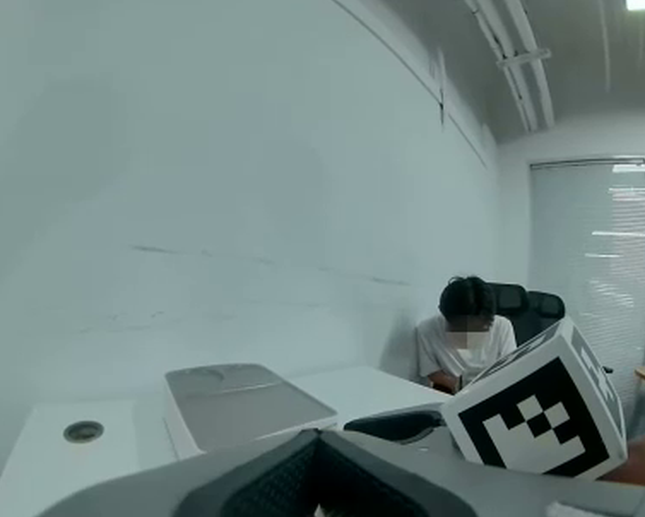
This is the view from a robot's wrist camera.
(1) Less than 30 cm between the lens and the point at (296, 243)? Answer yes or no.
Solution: No.
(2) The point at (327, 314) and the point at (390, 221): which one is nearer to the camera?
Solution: The point at (327, 314).
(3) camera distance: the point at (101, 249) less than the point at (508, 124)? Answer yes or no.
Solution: Yes.
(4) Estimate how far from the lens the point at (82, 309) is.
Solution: About 38.0 cm.
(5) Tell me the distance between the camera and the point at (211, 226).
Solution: About 56.7 cm.
